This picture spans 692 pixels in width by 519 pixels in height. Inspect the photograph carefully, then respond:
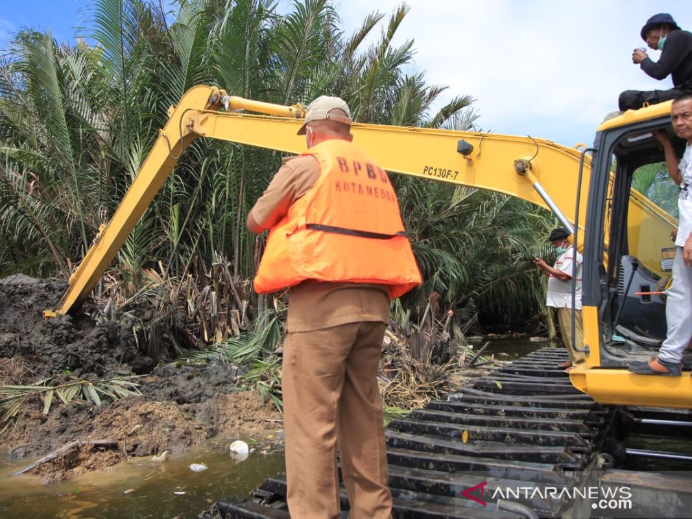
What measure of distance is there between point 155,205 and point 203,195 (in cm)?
83

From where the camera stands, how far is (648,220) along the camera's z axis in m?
3.72

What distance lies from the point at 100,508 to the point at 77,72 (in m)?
8.21

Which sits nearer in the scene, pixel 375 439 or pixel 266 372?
pixel 375 439

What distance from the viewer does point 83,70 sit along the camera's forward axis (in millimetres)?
10087

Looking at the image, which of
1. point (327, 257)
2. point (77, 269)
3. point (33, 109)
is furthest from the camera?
point (33, 109)

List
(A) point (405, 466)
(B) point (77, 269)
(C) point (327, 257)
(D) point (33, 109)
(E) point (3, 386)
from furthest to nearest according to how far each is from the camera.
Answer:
(D) point (33, 109) > (B) point (77, 269) > (E) point (3, 386) > (A) point (405, 466) > (C) point (327, 257)

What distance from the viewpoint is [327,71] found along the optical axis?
32.5 ft

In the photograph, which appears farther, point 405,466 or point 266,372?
point 266,372

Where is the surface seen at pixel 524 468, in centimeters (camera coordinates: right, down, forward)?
(90, 105, 293)

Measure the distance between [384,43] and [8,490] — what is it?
953 centimetres

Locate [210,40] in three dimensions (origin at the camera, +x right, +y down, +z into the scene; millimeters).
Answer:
(-2201, -3553, 9350)

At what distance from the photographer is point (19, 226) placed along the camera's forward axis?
9899 millimetres

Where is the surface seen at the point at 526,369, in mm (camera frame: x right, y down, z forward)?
(1773, 1082, 5715)

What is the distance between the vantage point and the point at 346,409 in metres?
2.57

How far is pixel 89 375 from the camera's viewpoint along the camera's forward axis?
6.46 meters

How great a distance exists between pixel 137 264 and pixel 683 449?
757cm

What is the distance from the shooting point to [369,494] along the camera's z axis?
246cm

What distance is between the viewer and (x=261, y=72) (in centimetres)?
918

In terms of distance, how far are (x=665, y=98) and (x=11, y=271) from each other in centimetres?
1048

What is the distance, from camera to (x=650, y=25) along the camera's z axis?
3.47m

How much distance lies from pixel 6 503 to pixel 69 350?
269cm

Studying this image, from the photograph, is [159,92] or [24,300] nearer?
[24,300]
